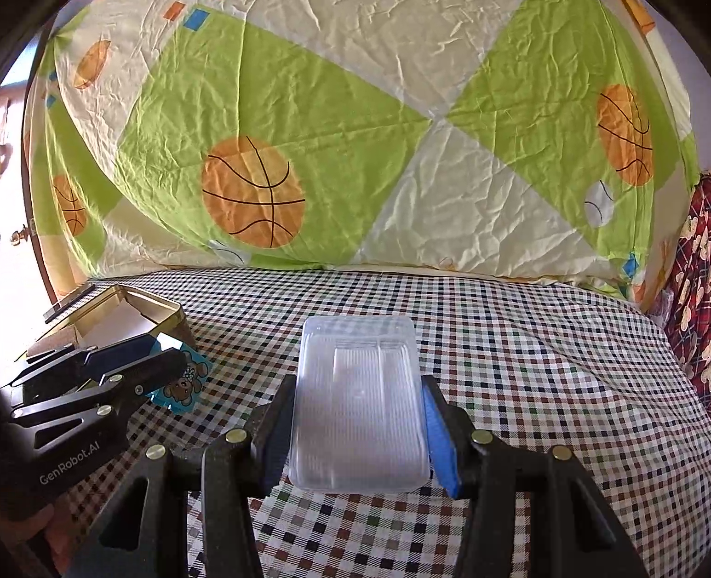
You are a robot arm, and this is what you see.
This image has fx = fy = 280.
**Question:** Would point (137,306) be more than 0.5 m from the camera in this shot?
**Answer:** no

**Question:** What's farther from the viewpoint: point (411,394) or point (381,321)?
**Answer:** point (381,321)

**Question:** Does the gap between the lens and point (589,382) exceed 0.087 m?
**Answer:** yes

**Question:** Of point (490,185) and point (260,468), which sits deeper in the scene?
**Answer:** point (490,185)

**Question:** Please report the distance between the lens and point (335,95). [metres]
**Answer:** 0.273 m

